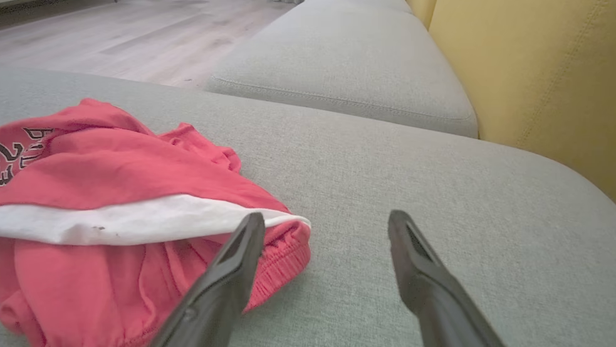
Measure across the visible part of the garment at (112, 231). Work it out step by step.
Real size ≈ 18.7 cm
Edge pixels: (29, 341), (192, 128)
Size in the image = √((192 - 29)² + (341 - 128)²) = 268 px
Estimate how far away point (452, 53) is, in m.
0.903
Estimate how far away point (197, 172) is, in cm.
20.1
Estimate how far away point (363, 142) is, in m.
0.355
